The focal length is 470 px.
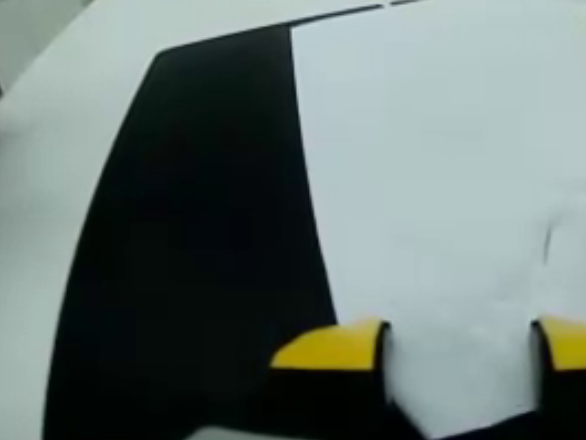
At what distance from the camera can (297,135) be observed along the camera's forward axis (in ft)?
0.71

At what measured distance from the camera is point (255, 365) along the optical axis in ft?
0.45

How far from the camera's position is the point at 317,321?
0.14m

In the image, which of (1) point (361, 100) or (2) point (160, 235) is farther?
(1) point (361, 100)

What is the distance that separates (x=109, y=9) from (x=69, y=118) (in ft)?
0.94

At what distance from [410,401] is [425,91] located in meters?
0.15

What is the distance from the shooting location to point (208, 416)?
0.13 meters

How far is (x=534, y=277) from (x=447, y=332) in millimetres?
32

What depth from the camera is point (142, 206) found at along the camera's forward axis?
0.671 feet

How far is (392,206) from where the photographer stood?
0.543 feet

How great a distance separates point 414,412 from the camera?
0.11 meters

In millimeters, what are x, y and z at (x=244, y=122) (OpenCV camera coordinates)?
(-26, -48, 236)

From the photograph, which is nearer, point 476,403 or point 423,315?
point 476,403

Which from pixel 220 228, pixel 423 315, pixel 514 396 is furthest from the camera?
pixel 220 228

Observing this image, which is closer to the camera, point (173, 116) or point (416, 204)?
point (416, 204)

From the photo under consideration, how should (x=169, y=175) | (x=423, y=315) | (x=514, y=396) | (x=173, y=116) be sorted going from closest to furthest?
(x=514, y=396) → (x=423, y=315) → (x=169, y=175) → (x=173, y=116)

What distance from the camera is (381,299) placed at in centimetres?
13.9

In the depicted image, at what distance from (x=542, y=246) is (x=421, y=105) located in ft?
0.33

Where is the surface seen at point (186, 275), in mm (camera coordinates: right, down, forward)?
(-40, 21, 169)

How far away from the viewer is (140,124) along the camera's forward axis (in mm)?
261

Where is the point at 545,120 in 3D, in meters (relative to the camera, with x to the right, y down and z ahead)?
(0.107, -0.041, 0.174)

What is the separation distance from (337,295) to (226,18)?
30.0 centimetres

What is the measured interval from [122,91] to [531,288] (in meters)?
0.28
